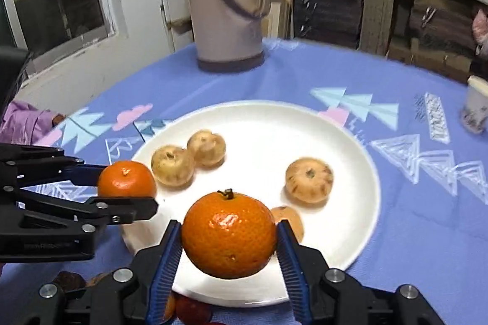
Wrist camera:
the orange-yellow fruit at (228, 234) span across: 4.3 cm
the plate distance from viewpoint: 32.1 cm
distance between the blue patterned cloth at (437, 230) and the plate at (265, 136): 23.6 cm
